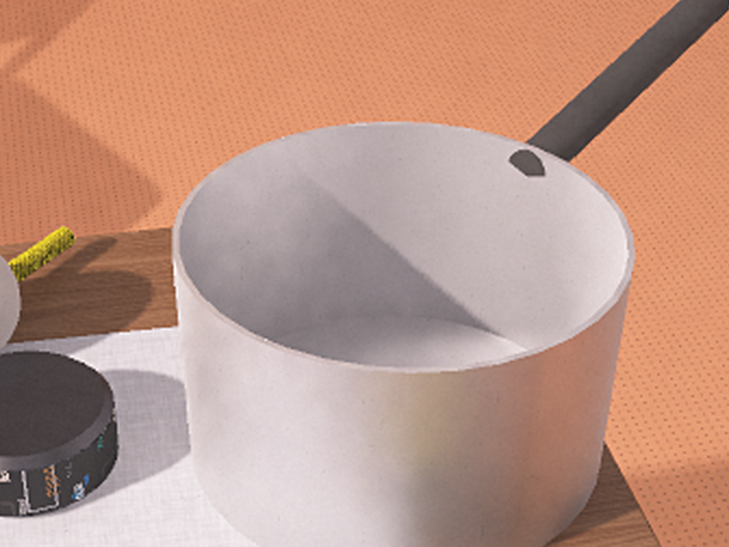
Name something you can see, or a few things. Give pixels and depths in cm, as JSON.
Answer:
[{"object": "pot", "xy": [411, 294], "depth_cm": 82.8}]

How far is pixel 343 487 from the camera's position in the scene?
652 mm

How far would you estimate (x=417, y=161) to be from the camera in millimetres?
787

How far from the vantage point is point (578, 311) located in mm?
767

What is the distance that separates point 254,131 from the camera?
8.684 ft

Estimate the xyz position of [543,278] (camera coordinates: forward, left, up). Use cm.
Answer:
(78.5, -8.8, -0.3)

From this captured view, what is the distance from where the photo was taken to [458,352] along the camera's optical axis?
2.657ft

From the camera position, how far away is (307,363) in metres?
0.621

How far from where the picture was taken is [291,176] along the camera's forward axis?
0.775m

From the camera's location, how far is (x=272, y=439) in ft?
2.147
